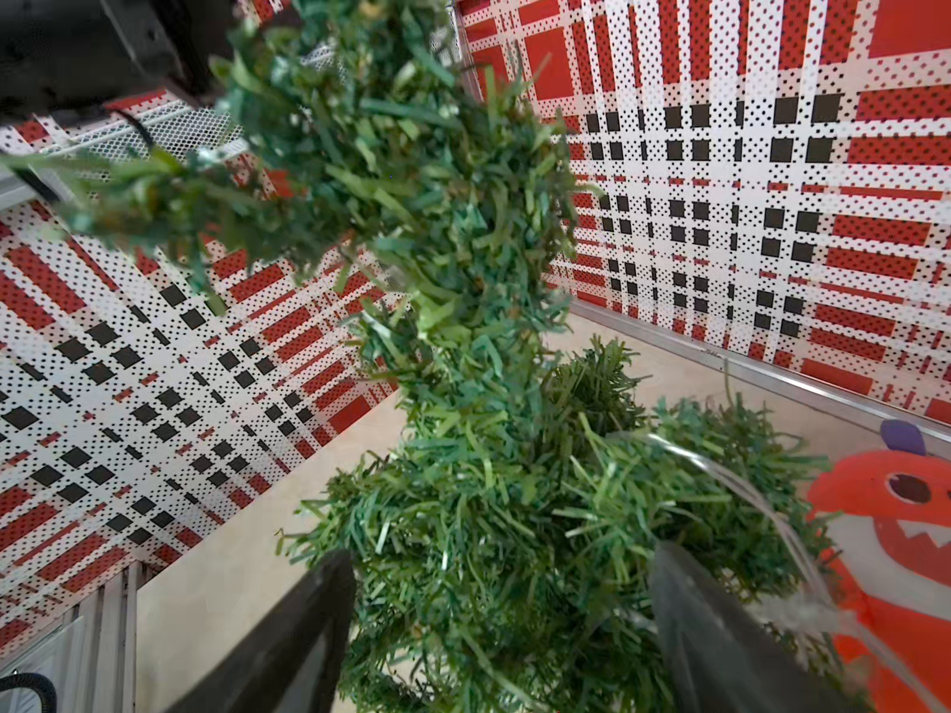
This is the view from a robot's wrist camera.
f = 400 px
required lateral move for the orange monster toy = right
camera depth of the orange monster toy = 254 millimeters
